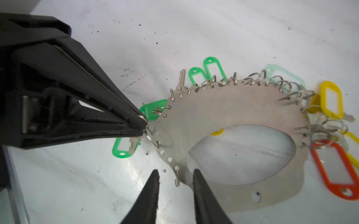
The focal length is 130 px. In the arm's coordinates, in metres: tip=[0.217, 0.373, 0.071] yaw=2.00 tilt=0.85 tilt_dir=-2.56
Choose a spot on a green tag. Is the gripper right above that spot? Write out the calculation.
Green tag: pixel (124, 147)
Spot straight below the gripper: (178, 172)
Error right in the picture ≈ -0.073 m
Error up in the picture ≈ 0.025 m
Picture right, in the arm's axes = (cos(yaw), sin(yaw)) = (cos(2.00), sin(2.00)) = (-0.416, 0.909)
Picture up, in the arm's axes = (-sin(yaw), cos(yaw)) = (-0.909, -0.416)
Move = error right · picture right + error up · picture up = -0.073 · (-0.416, 0.909) + 0.025 · (-0.909, -0.416) = (0.008, -0.077) m
Target = tip + move = (0.217, 0.373) + (0.008, -0.077) = (0.225, 0.296) m
Length of the move = √(0.008² + (-0.077)²) = 0.077 m
Lined up (within 0.02 m)? 0.077 ≥ 0.02, so no
